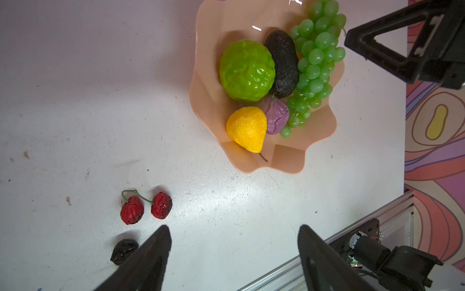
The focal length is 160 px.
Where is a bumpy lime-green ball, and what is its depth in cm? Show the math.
Pixel: (246, 70)
Edge pixels: (219, 66), (275, 74)
Size in the image = √((275 - 219)² + (74 - 66)²) = 57 px
Actual size ≈ 7.5 cm
Depth = focal length · actual size / size in the image = 160 · 7.5 / 57 = 21.1 cm
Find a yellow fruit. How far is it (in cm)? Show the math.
Pixel: (247, 128)
Edge pixels: (226, 122), (266, 132)
Size in the image = √((266 - 226)² + (132 - 122)²) = 41 px
Actual size ≈ 5.5 cm
Depth = focal length · actual size / size in the image = 160 · 5.5 / 41 = 21.5 cm
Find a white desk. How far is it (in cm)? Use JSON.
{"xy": [75, 101], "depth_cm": 19.5}
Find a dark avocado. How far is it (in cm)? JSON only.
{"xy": [282, 63], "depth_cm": 23.3}
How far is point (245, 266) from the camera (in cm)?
31.0
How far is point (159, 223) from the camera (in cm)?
24.4
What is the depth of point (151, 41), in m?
0.219
